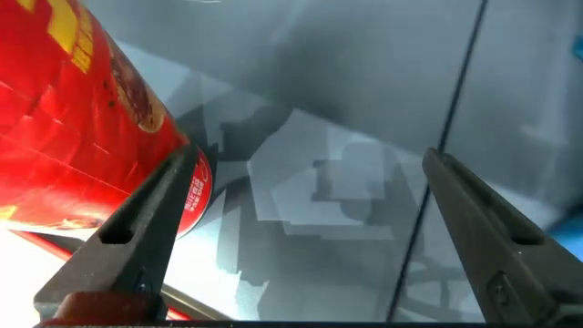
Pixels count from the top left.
Input: Looking at this photo, what's the depth of the spot at (181, 105) in m?
Output: 0.200 metres
Input: What's the camera's distance to the spot at (381, 250) in m?
Output: 0.161 metres
Input: Which is closer to where the photo was taken from, the spot at (312, 90) or the spot at (131, 228)?
Output: the spot at (131, 228)
Input: What's the depth to the spot at (121, 262) in m?
Output: 0.068 metres
